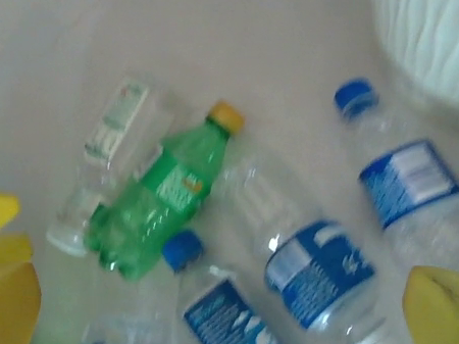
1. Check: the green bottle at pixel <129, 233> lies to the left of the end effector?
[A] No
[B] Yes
B
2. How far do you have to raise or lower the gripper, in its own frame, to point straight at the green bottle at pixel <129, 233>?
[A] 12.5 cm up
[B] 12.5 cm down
B
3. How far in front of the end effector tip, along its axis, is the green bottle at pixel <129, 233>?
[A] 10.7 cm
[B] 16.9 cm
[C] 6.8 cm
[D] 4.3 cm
B
